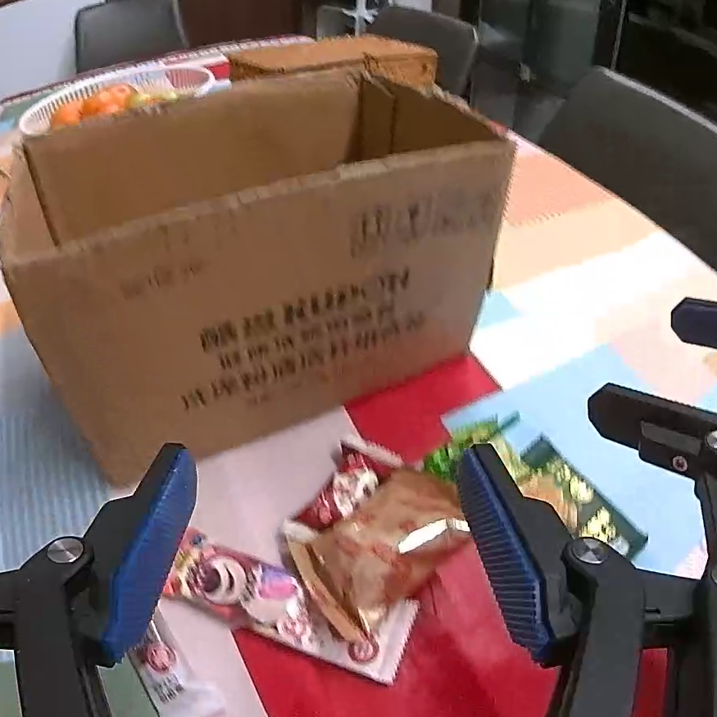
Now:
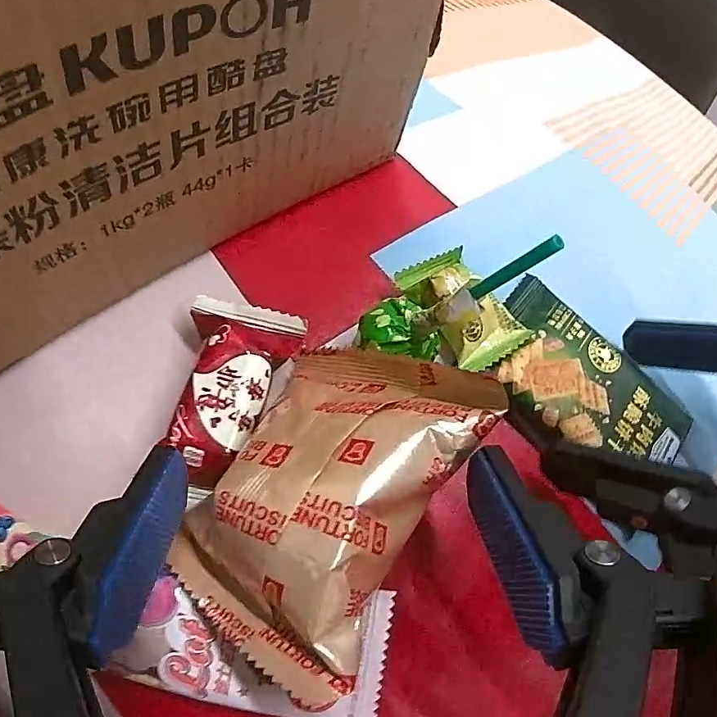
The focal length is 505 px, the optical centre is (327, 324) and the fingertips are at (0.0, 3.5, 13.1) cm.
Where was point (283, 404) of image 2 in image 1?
[377, 493]
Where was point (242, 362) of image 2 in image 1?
[362, 473]
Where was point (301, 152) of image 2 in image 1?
[400, 353]
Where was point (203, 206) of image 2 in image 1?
[342, 381]
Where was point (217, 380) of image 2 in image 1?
[347, 480]
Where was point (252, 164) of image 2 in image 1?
[372, 360]
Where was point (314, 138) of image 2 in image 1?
[409, 346]
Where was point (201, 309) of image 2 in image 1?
[347, 442]
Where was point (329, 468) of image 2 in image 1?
[391, 529]
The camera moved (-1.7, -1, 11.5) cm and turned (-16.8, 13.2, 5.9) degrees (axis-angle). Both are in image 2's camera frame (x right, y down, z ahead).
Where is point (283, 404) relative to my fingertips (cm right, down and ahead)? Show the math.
Same point in image 1: (377, 493)
Lens distortion: too large to triangulate
Estimated depth ≈ 12.2 cm
Right of the camera = (x − centre x) × depth / focal length = (283 − 327) × 12.2 / 505 = -1.1 cm
Down from the camera = (y − centre y) × depth / focal length = (404 − 324) × 12.2 / 505 = 1.9 cm
Offset = (right, down, depth) − fingertips = (-1.1, 1.9, 12.2) − (0.0, 3.5, 13.1) = (-1.1, -1.6, -0.9) cm
Between the fingers? maybe
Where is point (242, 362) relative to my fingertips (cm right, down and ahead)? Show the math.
Same point in image 1: (362, 473)
Lens distortion: too large to triangulate
Estimated depth ≈ 13.5 cm
Right of the camera = (x − centre x) × depth / focal length = (242 − 327) × 13.5 / 505 = -2.3 cm
Down from the camera = (y − centre y) × depth / focal length = (362 − 324) × 13.5 / 505 = 1.0 cm
Offset = (right, down, depth) − fingertips = (-2.3, 1.0, 13.5) − (0.0, 3.5, 13.1) = (-2.3, -2.5, 0.4) cm
Between the fingers? no
